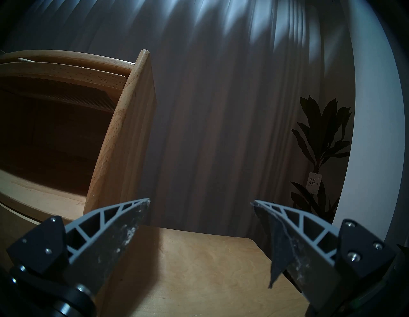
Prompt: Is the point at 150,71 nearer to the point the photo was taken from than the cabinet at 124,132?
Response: No.

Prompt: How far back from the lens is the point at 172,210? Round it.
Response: Its depth is about 41 in.

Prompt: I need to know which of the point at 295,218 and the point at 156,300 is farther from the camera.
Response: the point at 156,300

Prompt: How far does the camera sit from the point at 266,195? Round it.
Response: Somewhere near 45 in.

